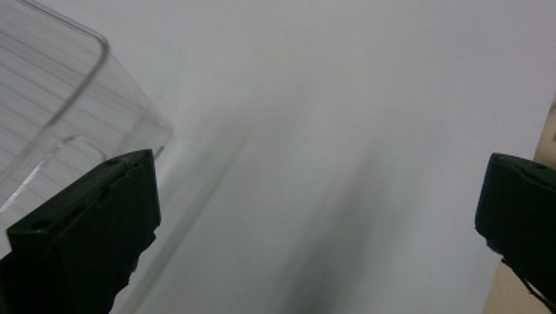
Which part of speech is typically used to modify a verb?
An adverb is typically used to modify a verb.
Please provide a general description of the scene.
The photo shows a plain, pale grey or white surface with soft shadows across it. Part of a clear, transparent container with ridged lines appears at the upper left, and a tan area is visible along the right edge. Two dark gripper fingers extend into view from the left and right sides.
The spot at pixel (351,123) and the spot at pixel (79,231): which of them is farther from the lens?
the spot at pixel (351,123)
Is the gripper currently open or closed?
The gripper is open, with its two fingers set well apart.
Answer this for the image: the spot at pixel (365,220) closer to the camera than the point at (36,114)? (Y/N)
Y
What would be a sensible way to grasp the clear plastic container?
Gently, by its rim.
